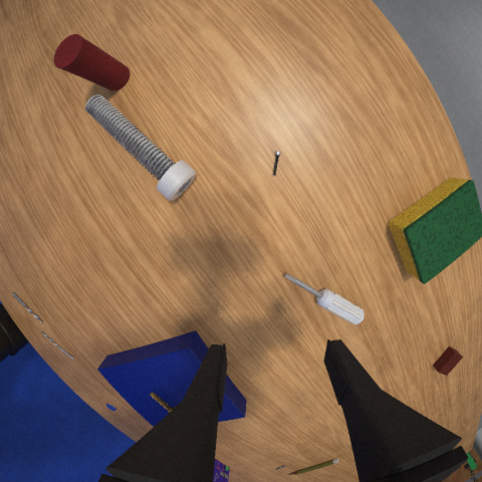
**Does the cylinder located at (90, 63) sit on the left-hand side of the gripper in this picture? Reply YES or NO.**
YES

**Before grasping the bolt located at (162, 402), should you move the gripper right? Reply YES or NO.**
NO

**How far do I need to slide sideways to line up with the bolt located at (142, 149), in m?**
Probably 0.095m left.

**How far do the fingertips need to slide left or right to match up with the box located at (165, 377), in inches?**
Probably 4.0in left.

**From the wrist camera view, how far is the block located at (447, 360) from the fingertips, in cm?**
It measures 30.7cm.

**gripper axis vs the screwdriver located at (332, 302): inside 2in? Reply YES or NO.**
NO

